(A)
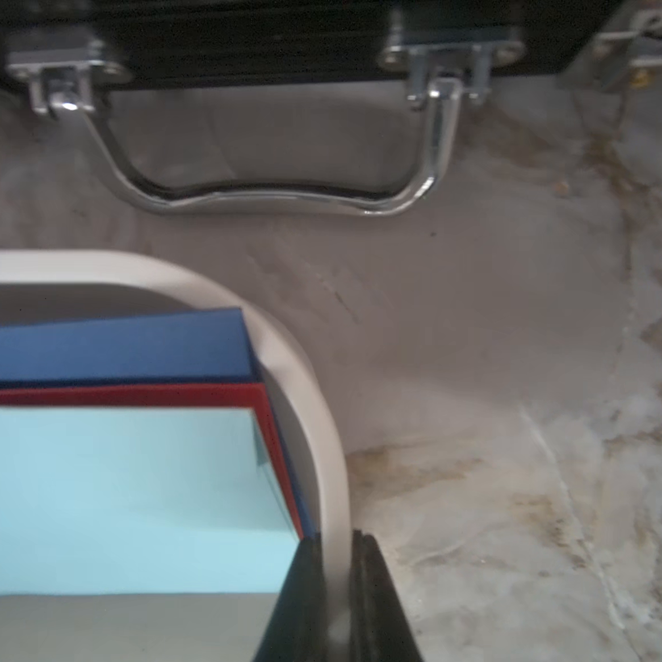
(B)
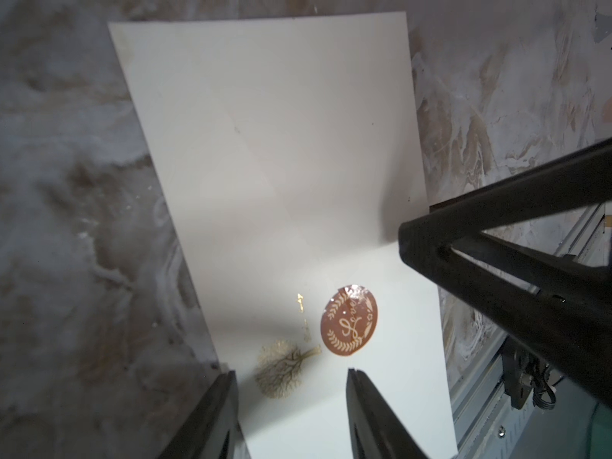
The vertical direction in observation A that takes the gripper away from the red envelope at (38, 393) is down.
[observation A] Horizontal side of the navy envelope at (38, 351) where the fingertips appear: right
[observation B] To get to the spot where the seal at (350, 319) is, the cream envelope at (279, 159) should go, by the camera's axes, 33 mm to the right, 66 mm down and 26 mm forward.
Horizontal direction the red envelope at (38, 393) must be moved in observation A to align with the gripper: right.
